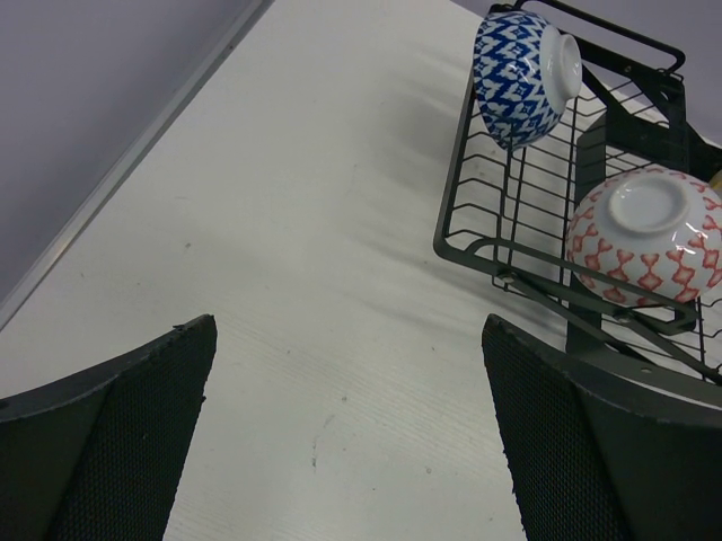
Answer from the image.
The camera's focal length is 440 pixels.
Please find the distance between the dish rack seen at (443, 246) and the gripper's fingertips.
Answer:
0.168 meters
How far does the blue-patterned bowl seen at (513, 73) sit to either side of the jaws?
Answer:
0.120 meters to the right
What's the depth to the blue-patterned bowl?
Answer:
0.329 meters
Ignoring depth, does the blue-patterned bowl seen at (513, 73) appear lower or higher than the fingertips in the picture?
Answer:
higher
